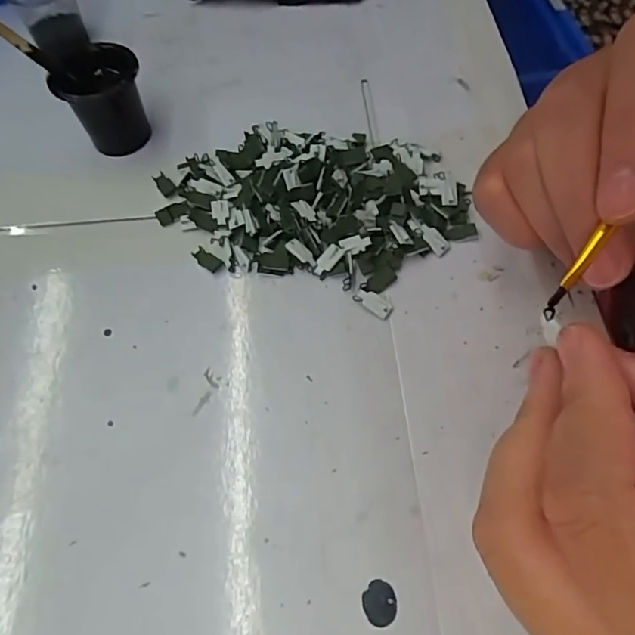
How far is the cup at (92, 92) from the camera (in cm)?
23.6
